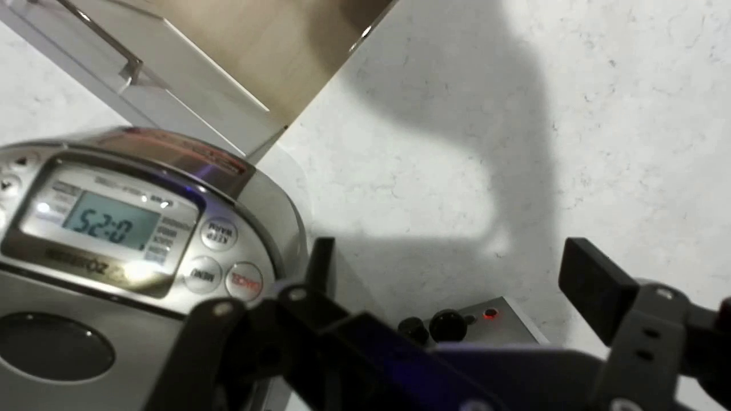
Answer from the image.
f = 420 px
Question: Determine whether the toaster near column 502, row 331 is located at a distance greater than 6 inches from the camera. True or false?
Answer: true

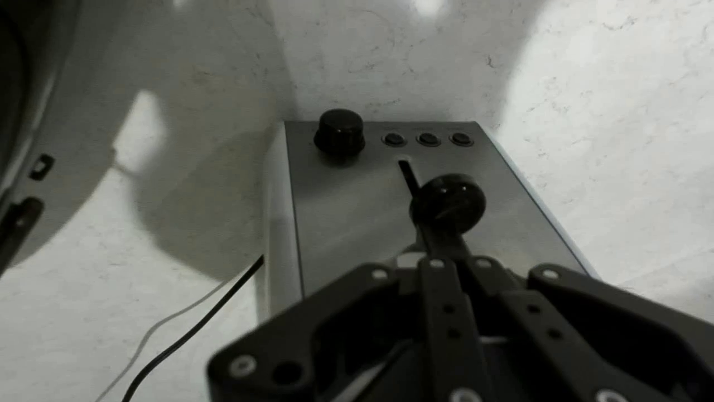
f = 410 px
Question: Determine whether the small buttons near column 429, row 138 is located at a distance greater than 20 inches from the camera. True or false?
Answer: false

